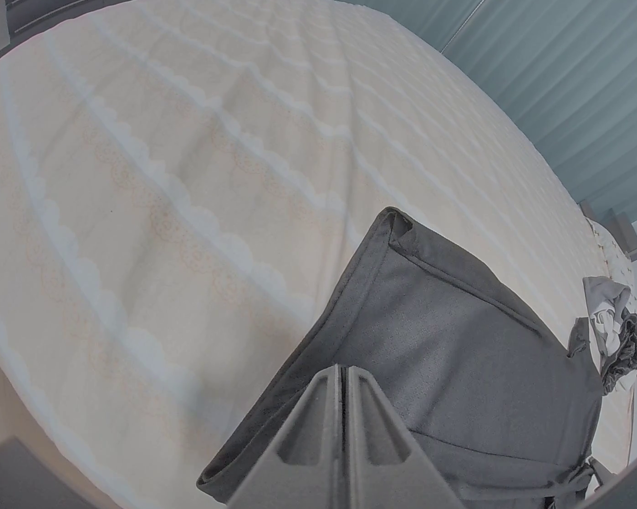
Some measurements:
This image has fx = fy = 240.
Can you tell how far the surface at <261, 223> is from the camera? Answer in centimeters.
16.0

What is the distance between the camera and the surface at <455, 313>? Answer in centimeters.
18.4

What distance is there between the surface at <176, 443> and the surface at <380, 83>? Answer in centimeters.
47.8

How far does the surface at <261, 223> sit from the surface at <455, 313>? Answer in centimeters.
17.6

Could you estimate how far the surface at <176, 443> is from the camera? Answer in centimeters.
9.3

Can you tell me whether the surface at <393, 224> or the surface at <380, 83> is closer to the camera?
surface at <393, 224>

